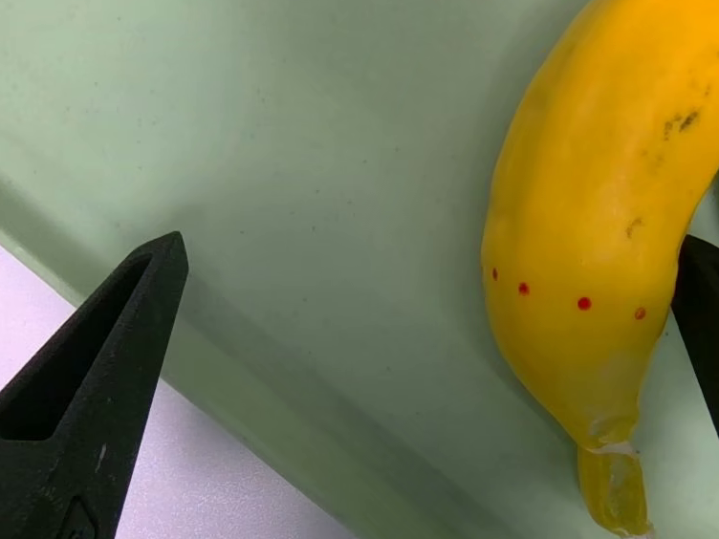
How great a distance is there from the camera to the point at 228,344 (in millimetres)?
138

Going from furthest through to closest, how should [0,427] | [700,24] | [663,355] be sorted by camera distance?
[663,355] → [700,24] → [0,427]

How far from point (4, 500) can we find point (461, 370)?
0.09m

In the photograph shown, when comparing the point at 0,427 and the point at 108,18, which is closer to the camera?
the point at 0,427

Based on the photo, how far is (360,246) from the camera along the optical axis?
0.14 meters

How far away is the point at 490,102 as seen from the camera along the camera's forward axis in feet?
0.44

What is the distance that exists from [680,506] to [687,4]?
9.9 cm

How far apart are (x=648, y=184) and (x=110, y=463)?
0.297 ft

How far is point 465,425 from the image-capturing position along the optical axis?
0.437 ft

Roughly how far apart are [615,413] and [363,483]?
0.181 ft

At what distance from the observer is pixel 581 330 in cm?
10.4

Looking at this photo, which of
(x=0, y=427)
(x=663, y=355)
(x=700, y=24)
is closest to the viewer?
(x=0, y=427)

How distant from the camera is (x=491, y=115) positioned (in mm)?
133

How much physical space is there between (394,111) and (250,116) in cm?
3.2

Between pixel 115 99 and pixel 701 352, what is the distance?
130 millimetres

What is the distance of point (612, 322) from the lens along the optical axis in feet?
0.34

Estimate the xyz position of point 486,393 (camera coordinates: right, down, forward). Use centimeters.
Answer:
(2.7, 2.7, 13.3)

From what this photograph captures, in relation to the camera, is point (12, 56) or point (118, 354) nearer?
point (118, 354)

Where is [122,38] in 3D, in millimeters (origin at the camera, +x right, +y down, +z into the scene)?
(-53, -52, 140)

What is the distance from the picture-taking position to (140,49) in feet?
0.46

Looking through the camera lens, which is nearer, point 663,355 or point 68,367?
point 68,367

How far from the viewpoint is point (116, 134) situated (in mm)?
140

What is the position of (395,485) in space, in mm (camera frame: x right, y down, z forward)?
(8, 47, 134)
